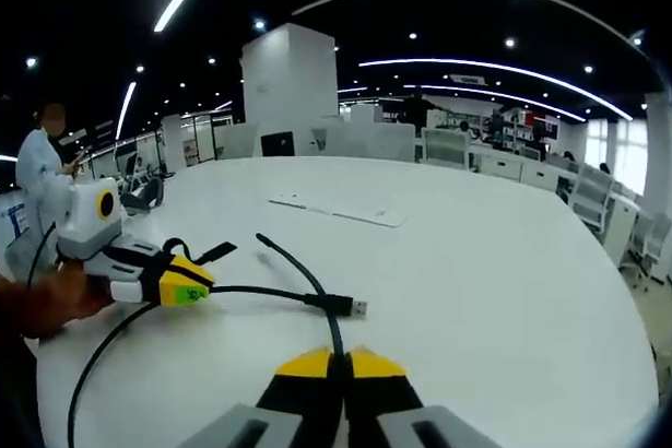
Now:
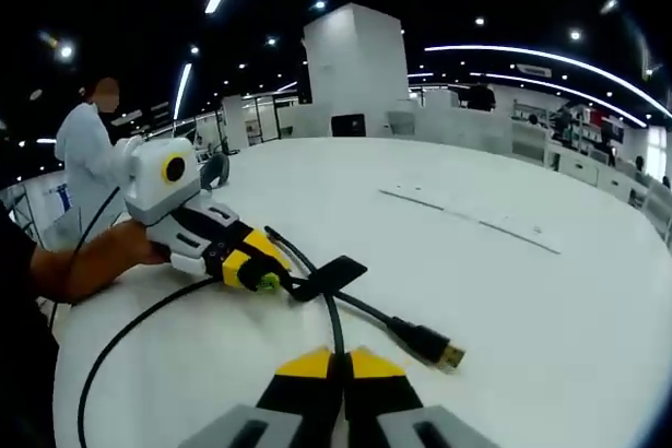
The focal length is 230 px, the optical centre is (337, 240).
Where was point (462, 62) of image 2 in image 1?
[396, 76]
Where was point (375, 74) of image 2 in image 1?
[305, 93]
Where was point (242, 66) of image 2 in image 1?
[182, 85]
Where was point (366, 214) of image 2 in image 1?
[252, 218]
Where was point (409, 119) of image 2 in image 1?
[333, 135]
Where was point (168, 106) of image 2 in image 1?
[112, 125]
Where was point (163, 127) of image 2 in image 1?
[105, 147]
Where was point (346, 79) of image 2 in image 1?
[278, 98]
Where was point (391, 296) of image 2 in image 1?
[246, 260]
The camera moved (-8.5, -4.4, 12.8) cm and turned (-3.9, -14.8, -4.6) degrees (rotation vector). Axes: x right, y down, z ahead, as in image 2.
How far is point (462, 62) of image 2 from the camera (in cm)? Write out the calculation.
Same point in image 1: (396, 76)
Lens distortion: too large to triangulate
Depth by eye: about 385.3 cm
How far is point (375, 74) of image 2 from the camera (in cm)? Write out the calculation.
Same point in image 1: (305, 93)
Lens distortion: too large to triangulate
Depth by eye: about 232.8 cm
